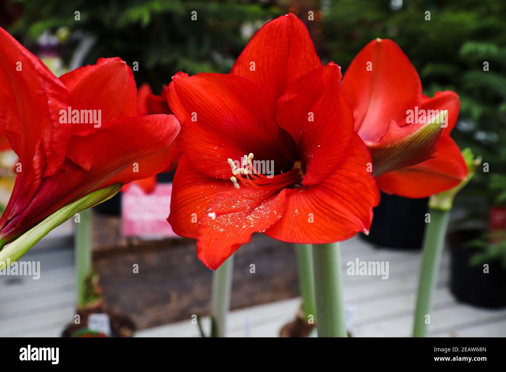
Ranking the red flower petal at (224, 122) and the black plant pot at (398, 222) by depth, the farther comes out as the black plant pot.
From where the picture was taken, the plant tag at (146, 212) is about 42.4 in away.
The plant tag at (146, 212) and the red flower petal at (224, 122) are 25.1 in apart.
